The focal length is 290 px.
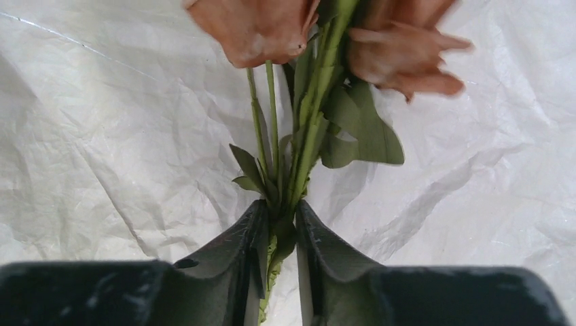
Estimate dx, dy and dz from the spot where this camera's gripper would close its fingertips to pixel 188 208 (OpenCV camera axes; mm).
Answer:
(-47, 2, 0)

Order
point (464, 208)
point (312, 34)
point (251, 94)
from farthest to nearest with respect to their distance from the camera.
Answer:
1. point (464, 208)
2. point (251, 94)
3. point (312, 34)

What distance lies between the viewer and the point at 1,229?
0.148 m

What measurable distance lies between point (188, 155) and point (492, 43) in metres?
0.152

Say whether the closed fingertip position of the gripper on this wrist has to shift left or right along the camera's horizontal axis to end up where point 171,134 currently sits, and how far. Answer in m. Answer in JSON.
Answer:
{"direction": "left", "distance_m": 0.051}

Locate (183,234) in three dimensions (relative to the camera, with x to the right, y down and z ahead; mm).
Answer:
(-55, 36, 153)

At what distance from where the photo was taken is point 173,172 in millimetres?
144

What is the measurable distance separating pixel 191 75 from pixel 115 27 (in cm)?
3.6

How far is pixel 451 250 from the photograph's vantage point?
0.542 feet

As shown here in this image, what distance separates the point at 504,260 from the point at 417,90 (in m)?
0.128

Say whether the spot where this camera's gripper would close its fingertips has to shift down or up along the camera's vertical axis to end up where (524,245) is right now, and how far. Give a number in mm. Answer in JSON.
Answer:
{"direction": "down", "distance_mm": 26}

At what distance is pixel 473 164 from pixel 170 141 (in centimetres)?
15.3

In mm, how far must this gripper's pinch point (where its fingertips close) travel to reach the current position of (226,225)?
30

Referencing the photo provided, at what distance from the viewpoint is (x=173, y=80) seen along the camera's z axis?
0.432 feet

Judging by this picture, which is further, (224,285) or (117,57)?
(117,57)

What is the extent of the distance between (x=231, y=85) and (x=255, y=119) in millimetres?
19

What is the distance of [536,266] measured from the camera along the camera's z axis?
0.562 ft

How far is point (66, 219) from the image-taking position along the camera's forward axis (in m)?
0.145

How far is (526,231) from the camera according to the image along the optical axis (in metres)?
0.165

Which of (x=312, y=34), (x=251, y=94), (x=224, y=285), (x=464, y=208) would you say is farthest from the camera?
(x=464, y=208)

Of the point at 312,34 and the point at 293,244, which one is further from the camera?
the point at 293,244

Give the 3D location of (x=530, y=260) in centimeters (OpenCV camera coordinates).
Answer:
(14.2, 5.6, 17.0)

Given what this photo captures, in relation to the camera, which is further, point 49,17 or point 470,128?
point 470,128

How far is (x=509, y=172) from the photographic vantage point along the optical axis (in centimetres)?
15.4

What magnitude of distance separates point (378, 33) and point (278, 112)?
5.4 centimetres

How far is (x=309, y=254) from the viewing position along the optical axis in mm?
83

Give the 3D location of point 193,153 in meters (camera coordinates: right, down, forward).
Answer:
(-0.045, -0.006, 0.141)
